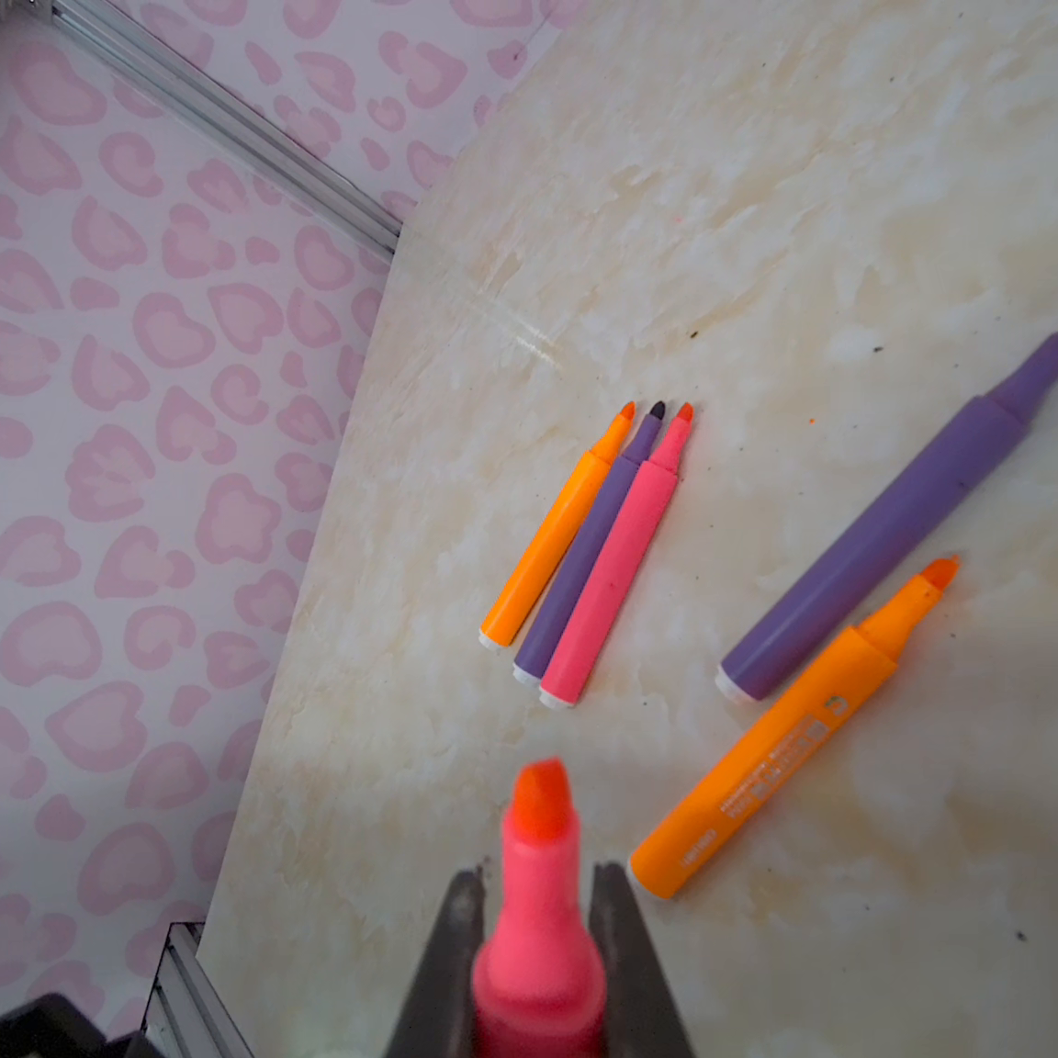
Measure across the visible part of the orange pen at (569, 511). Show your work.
Real size ≈ 12.0 cm
Edges: (490, 646), (633, 403)
Apparent size = √((633 - 490)² + (646 - 403)²) = 282 px
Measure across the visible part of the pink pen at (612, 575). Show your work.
Real size ≈ 12.2 cm
Edges: (552, 706), (691, 405)
Apparent size = √((691 - 552)² + (706 - 405)²) = 332 px
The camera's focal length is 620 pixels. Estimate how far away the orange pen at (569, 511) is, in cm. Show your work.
Distance from the camera = focal length · real size / apparent size = 620 · 12.0 / 282 = 26.4 cm
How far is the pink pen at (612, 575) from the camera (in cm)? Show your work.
Distance from the camera = focal length · real size / apparent size = 620 · 12.2 / 332 = 22.8 cm
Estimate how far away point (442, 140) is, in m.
0.647
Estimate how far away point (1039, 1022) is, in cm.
12.0
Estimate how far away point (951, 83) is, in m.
0.201
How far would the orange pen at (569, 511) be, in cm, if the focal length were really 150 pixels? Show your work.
Distance from the camera = focal length · real size / apparent size = 150 · 12.0 / 282 = 6.4 cm
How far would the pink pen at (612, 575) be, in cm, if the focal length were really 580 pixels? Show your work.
Distance from the camera = focal length · real size / apparent size = 580 · 12.2 / 332 = 21.3 cm
